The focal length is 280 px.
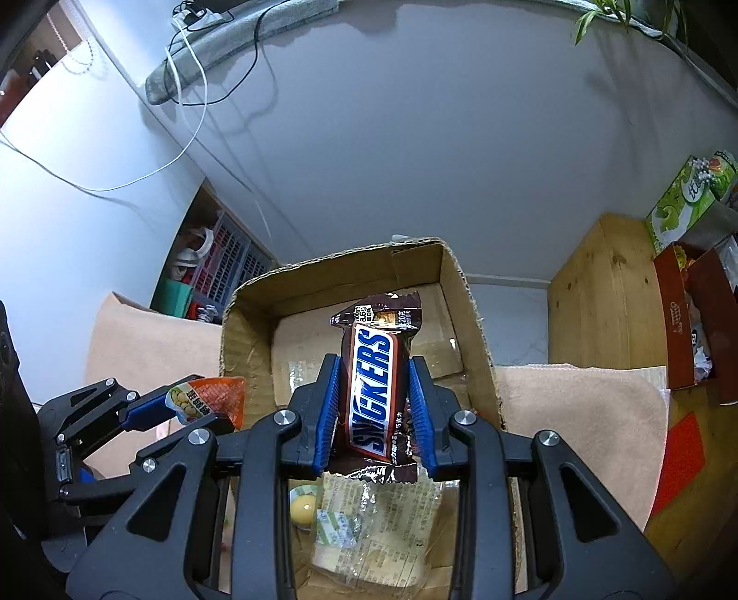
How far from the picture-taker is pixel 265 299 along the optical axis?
0.21 m

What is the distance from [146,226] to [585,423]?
0.74 meters

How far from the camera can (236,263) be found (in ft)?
2.65

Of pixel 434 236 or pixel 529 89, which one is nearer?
pixel 529 89

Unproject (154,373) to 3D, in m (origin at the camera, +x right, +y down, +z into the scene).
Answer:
(-0.259, 0.097, 0.258)

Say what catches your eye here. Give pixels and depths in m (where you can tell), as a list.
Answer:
- clear wrapped cake (374, 531)
- red box (692, 319)
- pouch (208, 399): 0.114 m

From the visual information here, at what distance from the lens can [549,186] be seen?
460mm

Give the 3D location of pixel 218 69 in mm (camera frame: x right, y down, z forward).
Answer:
(-256, -373, 316)

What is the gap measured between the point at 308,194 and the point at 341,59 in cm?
35.7

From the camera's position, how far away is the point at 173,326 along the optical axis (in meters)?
0.28

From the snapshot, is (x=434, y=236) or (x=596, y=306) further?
(x=434, y=236)

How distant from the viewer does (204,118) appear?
420 mm

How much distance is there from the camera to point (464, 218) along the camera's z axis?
0.63 metres

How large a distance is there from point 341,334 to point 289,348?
4.7 centimetres

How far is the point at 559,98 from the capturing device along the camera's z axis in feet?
0.93

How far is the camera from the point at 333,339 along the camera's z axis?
0.23 metres

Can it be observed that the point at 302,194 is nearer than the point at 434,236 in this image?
Yes
